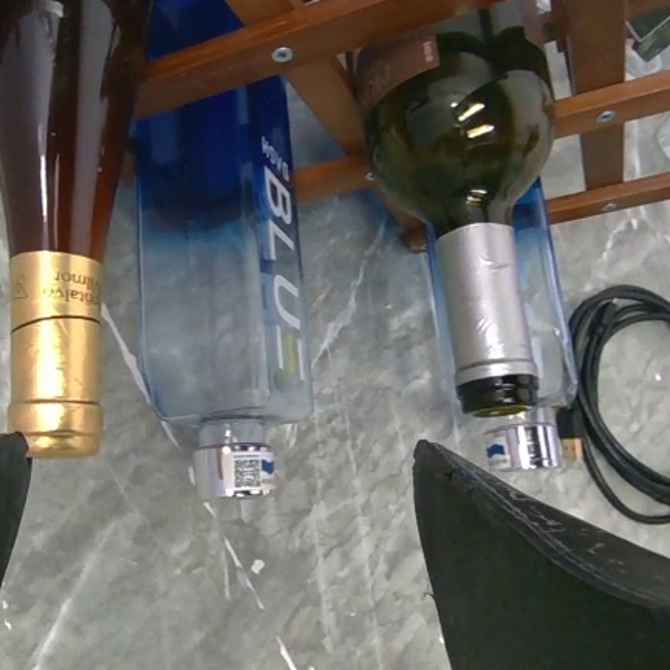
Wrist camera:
(1) Scanning the image from left to right, is the gold cap at (53,413) passed before the dark wine bottle at (454,88)? Answer in JSON.
Solution: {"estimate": "yes"}
(2) In a Ken Burns effect going from the blue bottle at (222,300) to the gold cap at (53,413), does the view drift right or left? Answer in JSON.
Solution: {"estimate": "left"}
